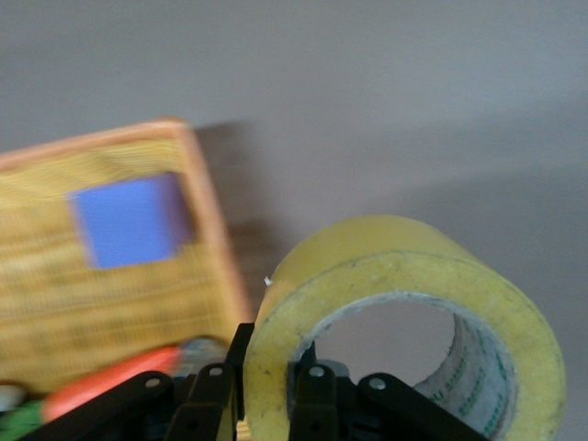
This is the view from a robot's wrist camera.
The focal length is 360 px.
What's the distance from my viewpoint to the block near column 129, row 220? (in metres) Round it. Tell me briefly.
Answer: 0.26m, roughly.
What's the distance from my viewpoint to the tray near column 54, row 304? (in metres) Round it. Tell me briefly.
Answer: 0.34m, roughly.
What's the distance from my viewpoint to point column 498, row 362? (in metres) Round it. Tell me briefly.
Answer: 0.13m, roughly.
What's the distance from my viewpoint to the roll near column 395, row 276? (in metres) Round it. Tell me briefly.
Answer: 0.11m, roughly.
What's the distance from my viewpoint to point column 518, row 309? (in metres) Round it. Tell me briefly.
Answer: 0.11m, roughly.
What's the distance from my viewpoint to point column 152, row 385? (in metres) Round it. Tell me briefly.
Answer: 0.11m, roughly.
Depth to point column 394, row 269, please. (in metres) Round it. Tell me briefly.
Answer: 0.11m from the camera.
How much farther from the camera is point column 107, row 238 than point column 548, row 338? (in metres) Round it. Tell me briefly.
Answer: Looks like 0.15m.
